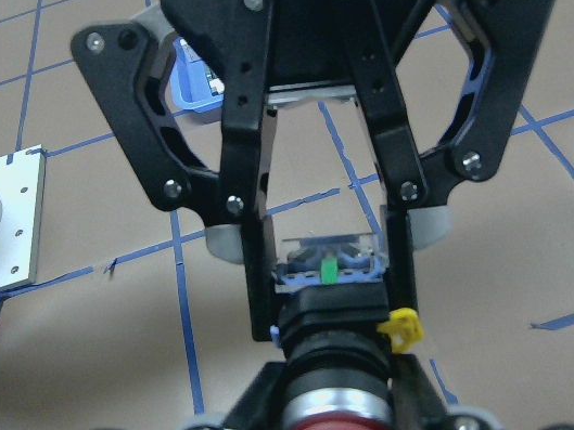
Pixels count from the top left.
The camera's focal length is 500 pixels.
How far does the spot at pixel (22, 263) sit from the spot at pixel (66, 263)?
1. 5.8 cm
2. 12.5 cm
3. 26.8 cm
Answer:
1
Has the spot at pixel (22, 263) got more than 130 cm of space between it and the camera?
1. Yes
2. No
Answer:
2
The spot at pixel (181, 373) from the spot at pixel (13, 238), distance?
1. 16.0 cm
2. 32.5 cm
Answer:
2
